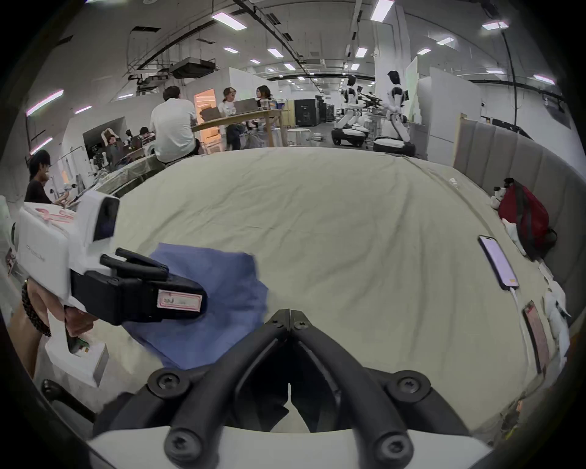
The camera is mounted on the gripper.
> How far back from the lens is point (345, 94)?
2.558 meters
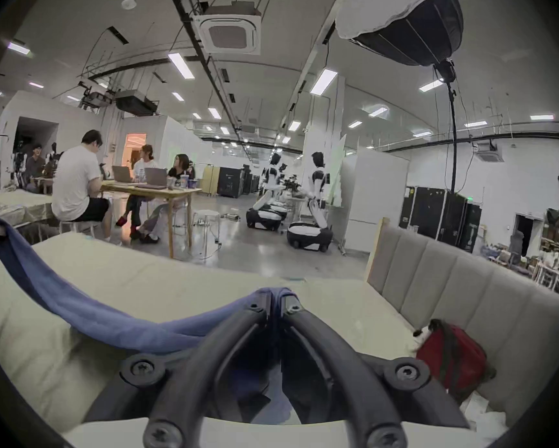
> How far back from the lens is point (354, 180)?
2.754 meters
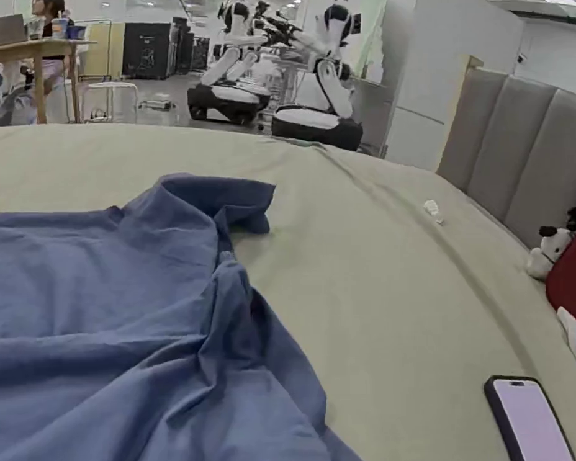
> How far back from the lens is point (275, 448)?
0.157 meters
